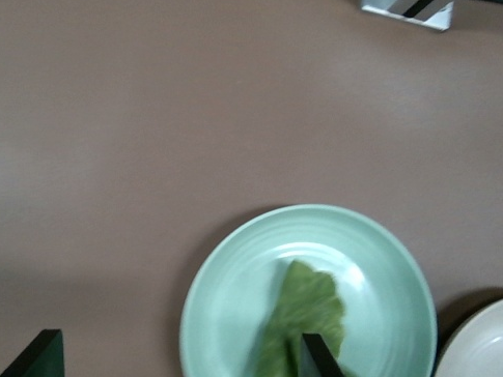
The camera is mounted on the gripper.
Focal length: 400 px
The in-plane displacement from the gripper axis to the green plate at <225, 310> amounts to 2.4 centimetres right and 3.7 centimetres down.
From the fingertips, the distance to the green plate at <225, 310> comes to 15.5 centimetres.
